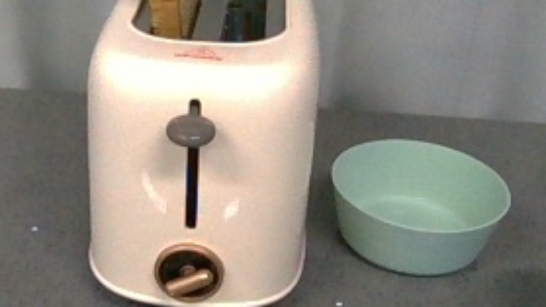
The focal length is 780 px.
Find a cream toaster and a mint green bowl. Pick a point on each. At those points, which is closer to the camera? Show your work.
Cream toaster: at (198, 145), depth: about 38.1 cm
Mint green bowl: at (419, 204), depth: about 58.7 cm
Depths: 38.1 < 58.7
Answer: cream toaster
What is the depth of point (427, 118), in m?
0.74
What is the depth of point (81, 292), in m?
0.50
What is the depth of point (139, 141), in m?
0.41
